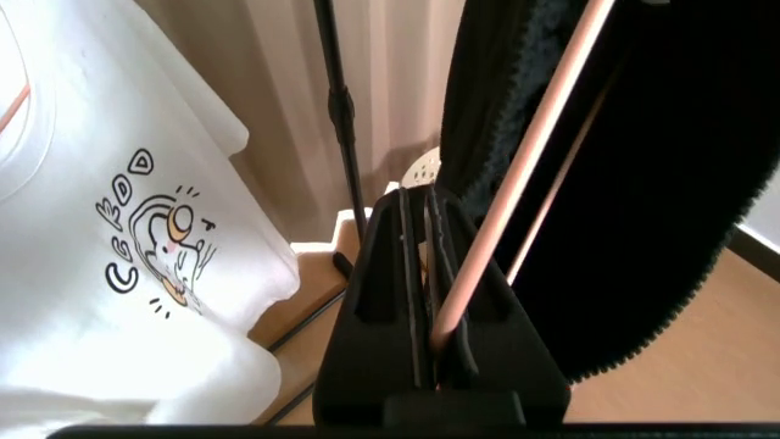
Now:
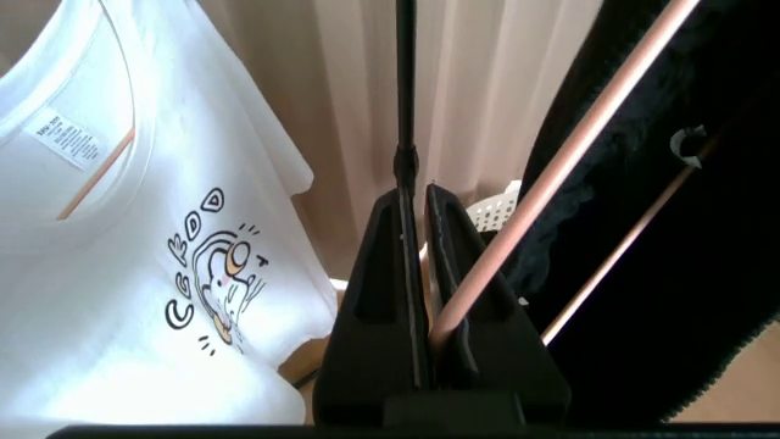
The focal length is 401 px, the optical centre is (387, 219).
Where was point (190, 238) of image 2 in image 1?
[122, 203]
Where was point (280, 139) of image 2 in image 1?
[206, 95]
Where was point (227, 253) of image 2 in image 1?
[167, 218]
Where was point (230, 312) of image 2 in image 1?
[183, 279]
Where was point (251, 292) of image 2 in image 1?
[203, 258]
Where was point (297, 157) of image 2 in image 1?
[228, 114]
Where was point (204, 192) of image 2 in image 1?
[128, 153]
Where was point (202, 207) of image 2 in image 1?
[130, 170]
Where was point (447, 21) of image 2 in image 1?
out of view
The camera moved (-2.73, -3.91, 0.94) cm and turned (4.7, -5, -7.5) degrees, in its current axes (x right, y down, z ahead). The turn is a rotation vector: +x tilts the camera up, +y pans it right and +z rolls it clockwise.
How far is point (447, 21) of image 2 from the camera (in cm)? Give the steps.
Same point in image 1: out of view, so can't triangulate
Estimated depth: about 74.2 cm
